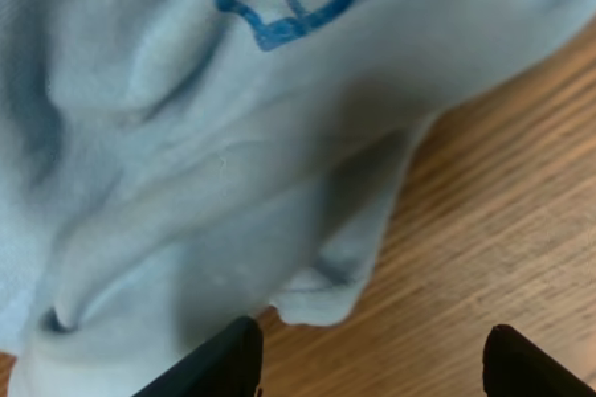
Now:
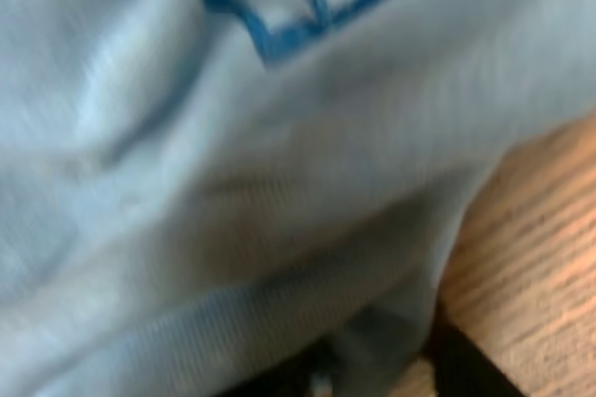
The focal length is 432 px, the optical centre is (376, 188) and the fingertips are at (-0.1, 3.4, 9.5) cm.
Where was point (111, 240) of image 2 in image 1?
[152, 176]
